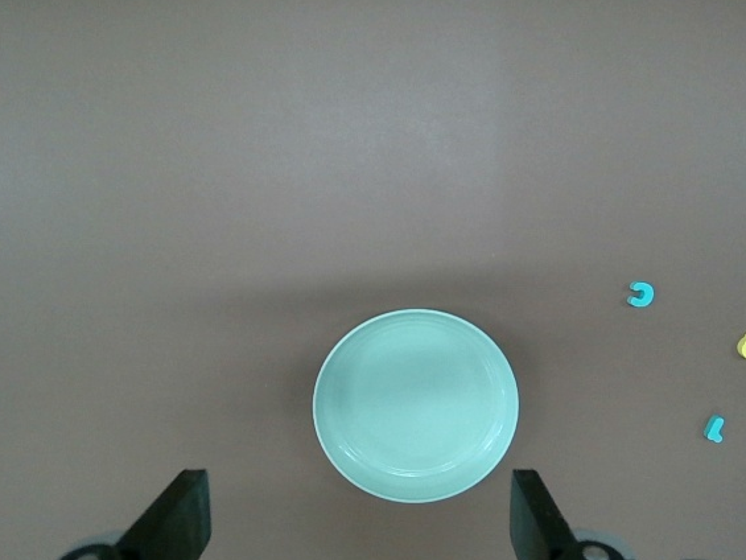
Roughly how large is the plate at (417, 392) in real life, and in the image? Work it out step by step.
Physical span ≈ 19.6 cm
Edge pixels: (313, 406), (518, 406)
Span in pixels = 518 − 313 = 205 px
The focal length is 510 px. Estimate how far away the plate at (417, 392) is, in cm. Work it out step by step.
Depth = focal length × physical span ÷ span in pixels = 510 × 19.6 ÷ 205 = 48.8 cm
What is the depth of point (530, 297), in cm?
49.9
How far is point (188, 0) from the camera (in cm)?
44.9
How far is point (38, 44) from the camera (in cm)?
45.3
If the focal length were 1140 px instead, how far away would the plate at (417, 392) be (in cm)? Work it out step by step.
Depth = focal length × physical span ÷ span in pixels = 1140 × 19.6 ÷ 205 = 109.0 cm
